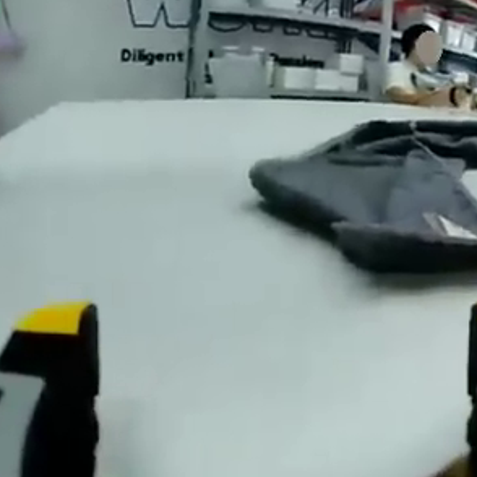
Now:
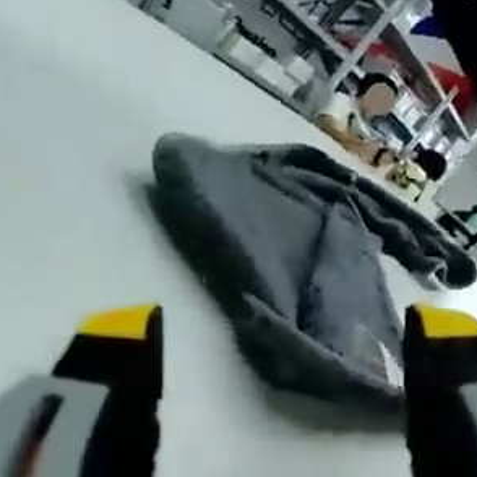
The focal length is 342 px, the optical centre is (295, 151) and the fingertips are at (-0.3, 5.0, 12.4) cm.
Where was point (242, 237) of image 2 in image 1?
[324, 199]
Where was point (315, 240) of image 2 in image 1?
[392, 181]
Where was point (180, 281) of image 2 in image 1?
[296, 240]
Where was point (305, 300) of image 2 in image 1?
[381, 214]
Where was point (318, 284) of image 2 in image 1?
[392, 204]
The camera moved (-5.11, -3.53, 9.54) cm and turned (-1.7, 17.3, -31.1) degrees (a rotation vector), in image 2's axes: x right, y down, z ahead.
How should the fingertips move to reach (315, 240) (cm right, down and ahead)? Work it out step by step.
In image 1: (392, 181)
Lens distortion: small
With the camera's turn undone = (392, 181) rotated by (1.7, -17.3, 31.1) degrees = (265, 188)
Disparity in y = 188 - 240 = -52 px
Pixels from centre = 188 - 151 = 37 px
Depth = (focal length × move down - pixels from centre × move ahead) / disparity = (342 × (-3.53) - 37 × 9.54) / (-52) = (-1207.26 - 352.98) / (-52) = -1560.24 / (-52) = 30.0 cm
Right of the camera ≈ 1.8 cm
Down from the camera ≈ 8.1 cm
Offset = (right, down, depth) - fingertips = (1.8, 8.1, 30.0) - (-0.3, 5.0, 12.4) = (2.1, 3.1, 17.6) cm
Would the fingertips close on that exact spot? no
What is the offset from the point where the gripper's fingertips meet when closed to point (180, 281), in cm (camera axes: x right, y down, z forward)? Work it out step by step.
In image 1: (296, 240)
Lens distortion: too large to triangulate
Depth by eye ≈ 16.6 cm
Right of the camera ≈ -6.1 cm
Down from the camera ≈ 7.0 cm
Offset = (right, down, depth) - fingertips = (-6.1, 7.0, 16.6) - (-0.3, 5.0, 12.4) = (-5.8, 2.0, 4.2) cm
Would the fingertips close on that exact spot? no
